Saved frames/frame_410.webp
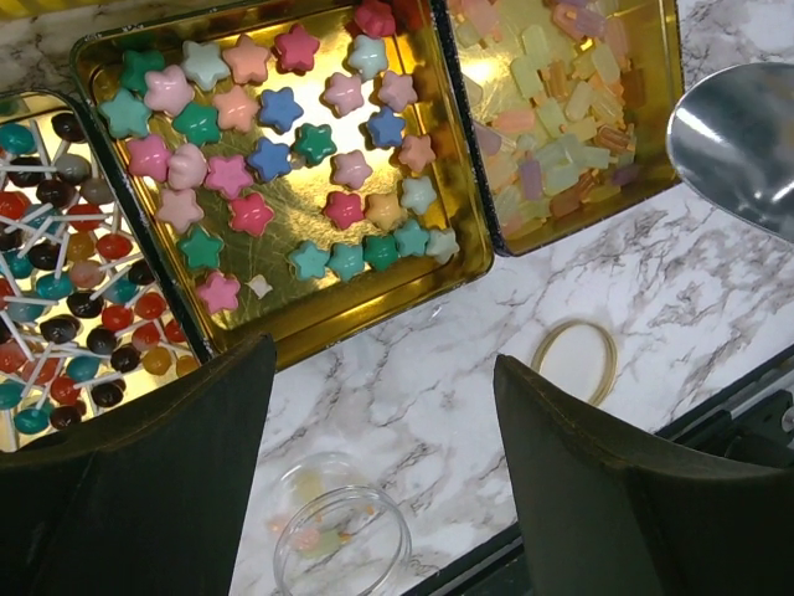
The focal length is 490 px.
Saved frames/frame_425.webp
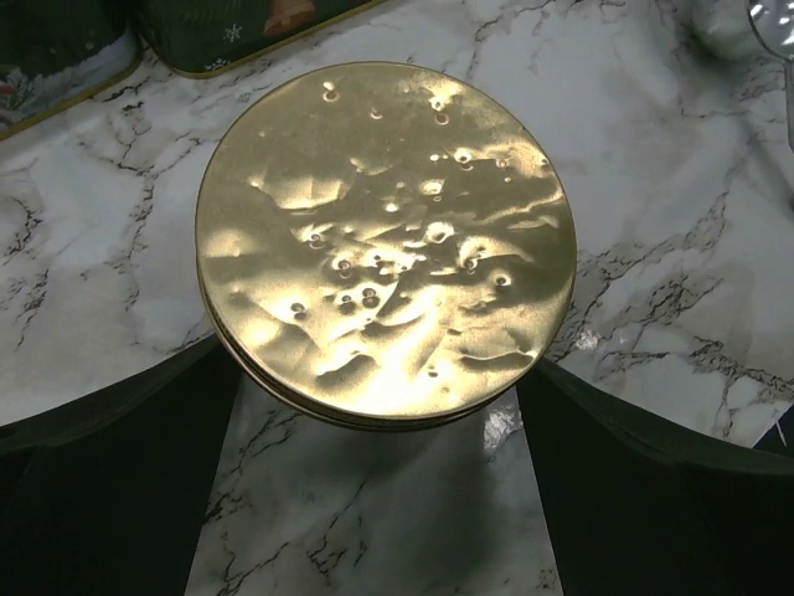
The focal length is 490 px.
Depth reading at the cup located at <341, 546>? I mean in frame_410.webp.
14 inches
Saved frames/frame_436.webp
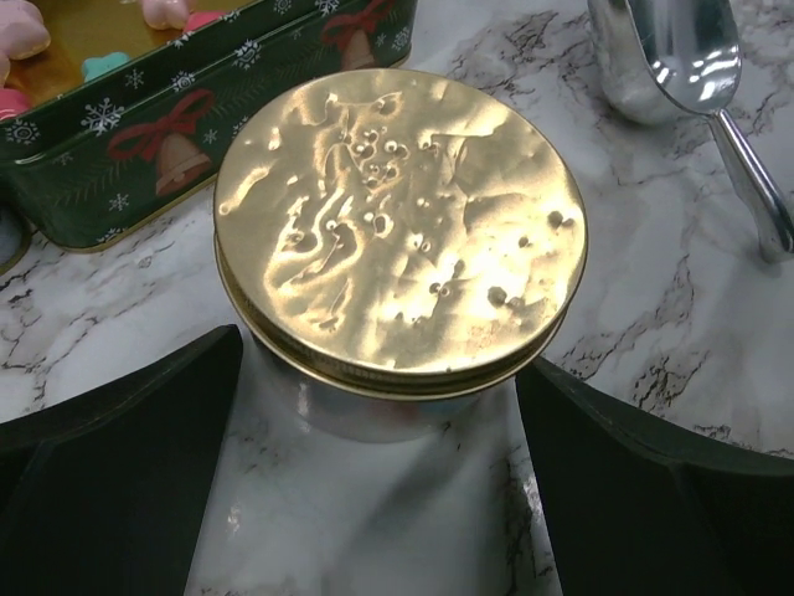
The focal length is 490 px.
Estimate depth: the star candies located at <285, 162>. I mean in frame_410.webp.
11 inches
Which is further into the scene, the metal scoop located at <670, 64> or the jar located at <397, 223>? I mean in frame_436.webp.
the metal scoop
